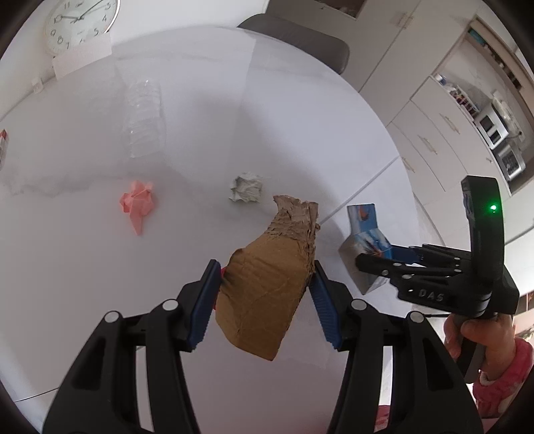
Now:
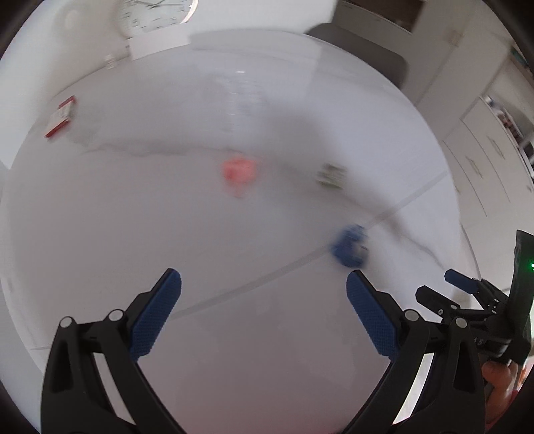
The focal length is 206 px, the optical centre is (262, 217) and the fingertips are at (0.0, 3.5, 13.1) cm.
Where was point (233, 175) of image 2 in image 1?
[130, 206]
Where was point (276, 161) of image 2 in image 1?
[180, 182]
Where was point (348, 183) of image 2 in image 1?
[265, 194]
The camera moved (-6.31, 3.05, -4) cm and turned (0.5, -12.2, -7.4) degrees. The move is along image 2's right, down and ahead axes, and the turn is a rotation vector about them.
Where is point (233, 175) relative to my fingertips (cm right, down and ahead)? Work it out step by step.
Match in image 1: (130, 206)
Lens distortion: too large to triangulate
Depth by eye ≈ 26.2 cm
Right of the camera ≈ -3.7 cm
Down from the camera ≈ -5.5 cm
From the fingertips = (right, down, depth) − fingertips = (-3.7, -5.5, 26.2) − (0.0, 3.5, 13.1) = (-3.7, -9.0, 13.1) cm
Between the fingers? no
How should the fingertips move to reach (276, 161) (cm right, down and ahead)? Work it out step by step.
Match in image 1: (180, 182)
Lens distortion: too large to triangulate
Depth by eye ≈ 29.5 cm
Right of the camera ≈ 2.0 cm
Down from the camera ≈ -8.2 cm
From the fingertips = (right, down, depth) − fingertips = (2.0, -8.2, 29.5) − (0.0, 3.5, 13.1) = (2.0, -11.7, 16.4) cm
Between the fingers? no
